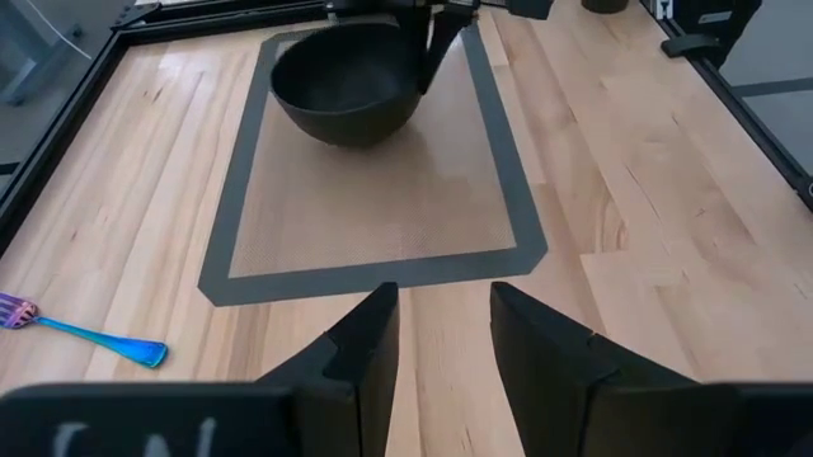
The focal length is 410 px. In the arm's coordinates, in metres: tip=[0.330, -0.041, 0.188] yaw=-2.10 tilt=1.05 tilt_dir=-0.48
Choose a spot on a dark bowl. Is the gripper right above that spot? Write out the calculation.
Dark bowl: at (346, 93)
Where the gripper would land: below the picture
Gap right in the picture ≈ -0.095 m
Gap up in the picture ≈ 0.351 m
Picture right, in the arm's axes = (cos(yaw), sin(yaw)) = (cos(-2.10), sin(-2.10)) = (-0.505, -0.863)
Picture up, in the arm's axes = (-sin(yaw), cos(yaw)) = (0.863, -0.505)
Move = gap right × picture right + gap up × picture up = -0.095 × (-0.505, -0.863) + 0.351 × (0.863, -0.505) = (0.351, -0.095) m
Target = tip + move = (0.330, -0.041) + (0.351, -0.095) = (0.681, -0.136) m
Length of the move = √(0.351² + (-0.095)²) = 0.364 m
Lined up (within 0.02 m)? 0.364 ≥ 0.02, so no
